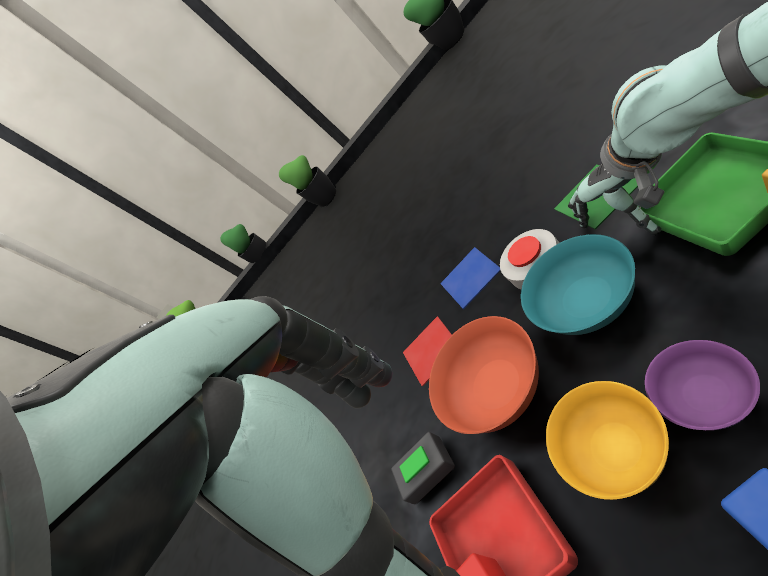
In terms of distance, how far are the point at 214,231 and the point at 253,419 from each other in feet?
11.23

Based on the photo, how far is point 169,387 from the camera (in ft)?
0.22

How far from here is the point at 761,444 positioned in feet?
1.29

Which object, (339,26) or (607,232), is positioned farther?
(339,26)

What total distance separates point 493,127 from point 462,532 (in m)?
0.87

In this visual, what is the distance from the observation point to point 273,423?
7.3 centimetres

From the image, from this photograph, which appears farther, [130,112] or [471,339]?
[130,112]

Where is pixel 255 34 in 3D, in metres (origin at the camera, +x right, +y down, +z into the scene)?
(-0.833, -1.644, 2.704)

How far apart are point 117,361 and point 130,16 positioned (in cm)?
325.7

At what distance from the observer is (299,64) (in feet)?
9.38

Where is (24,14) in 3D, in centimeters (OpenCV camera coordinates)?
(-206.1, -156.8, 239.0)

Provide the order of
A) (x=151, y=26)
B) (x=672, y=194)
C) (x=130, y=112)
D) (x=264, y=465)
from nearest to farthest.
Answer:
(x=264, y=465) → (x=672, y=194) → (x=151, y=26) → (x=130, y=112)

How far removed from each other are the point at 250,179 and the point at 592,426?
312.7 centimetres

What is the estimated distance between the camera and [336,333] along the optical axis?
0.15 meters

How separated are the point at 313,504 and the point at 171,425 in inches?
1.13

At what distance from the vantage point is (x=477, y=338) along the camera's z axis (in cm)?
67.5

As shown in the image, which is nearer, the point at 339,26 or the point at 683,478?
the point at 683,478

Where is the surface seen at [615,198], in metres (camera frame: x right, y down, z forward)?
(0.307, -0.119, 0.553)

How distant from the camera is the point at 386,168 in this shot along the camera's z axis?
1.36m

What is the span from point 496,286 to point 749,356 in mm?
364

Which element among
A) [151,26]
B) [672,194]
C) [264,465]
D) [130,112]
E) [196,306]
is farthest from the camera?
[196,306]

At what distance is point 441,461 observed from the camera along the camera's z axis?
601 millimetres

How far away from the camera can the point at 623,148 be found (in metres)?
0.48
